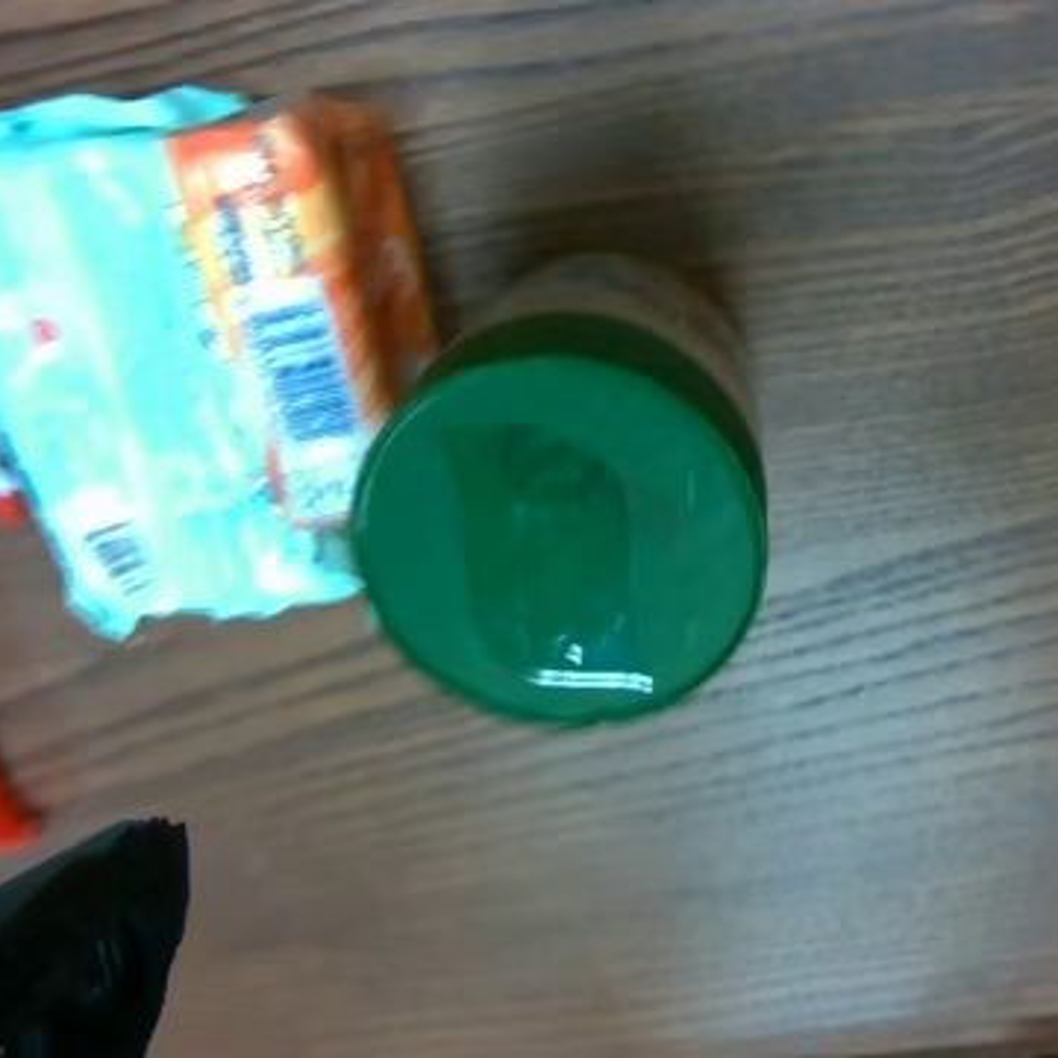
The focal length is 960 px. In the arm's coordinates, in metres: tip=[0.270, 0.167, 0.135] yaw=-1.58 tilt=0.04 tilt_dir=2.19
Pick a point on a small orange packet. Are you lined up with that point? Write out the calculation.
Small orange packet: at (295, 204)
Spot straight below the gripper: (656, 592)
Offset right in the picture ≈ -0.062 m
Offset up in the picture ≈ 0.051 m
Picture right, in the arm's axes = (cos(yaw), sin(yaw)) = (cos(-1.58), sin(-1.58)) = (-0.009, -1.000)
Picture up, in the arm's axes = (-sin(yaw), cos(yaw)) = (1.000, -0.009)
Move = offset right * picture right + offset up * picture up = -0.062 * (-0.009, -1.000) + 0.051 * (1.000, -0.009) = (0.052, 0.062) m
Goal = tip + move = (0.270, 0.167) + (0.052, 0.062) = (0.322, 0.229) m
Distance to move = sqrt(0.052^2 + 0.062^2) = 0.081 m
Lined up (within 0.02 m)? 0.081 >= 0.02, so no
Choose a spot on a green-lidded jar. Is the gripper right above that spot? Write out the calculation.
Green-lidded jar: at (556, 512)
Spot straight below the gripper: (656, 592)
Offset right in the picture ≈ -0.015 m
Offset up in the picture ≈ 0.012 m
Picture right, in the arm's axes = (cos(yaw), sin(yaw)) = (cos(-1.58), sin(-1.58)) = (-0.009, -1.000)
Picture up, in the arm's axes = (-sin(yaw), cos(yaw)) = (1.000, -0.009)
Move = offset right * picture right + offset up * picture up = -0.015 * (-0.009, -1.000) + 0.012 * (1.000, -0.009) = (0.012, 0.015) m
Goal = tip + move = (0.270, 0.167) + (0.012, 0.015) = (0.282, 0.182) m
Distance to move = sqrt(0.012^2 + 0.015^2) = 0.019 m
Lined up (within 0.02 m)? 0.019 < 0.02, so yes
